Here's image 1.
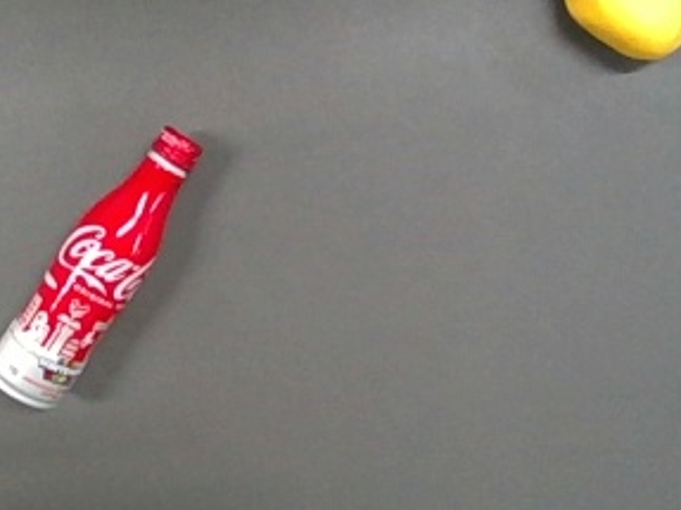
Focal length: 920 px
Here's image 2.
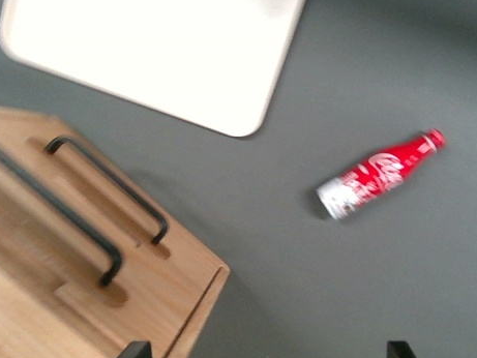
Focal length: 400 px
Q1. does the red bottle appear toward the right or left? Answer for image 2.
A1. right

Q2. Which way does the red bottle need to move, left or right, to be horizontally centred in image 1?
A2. right

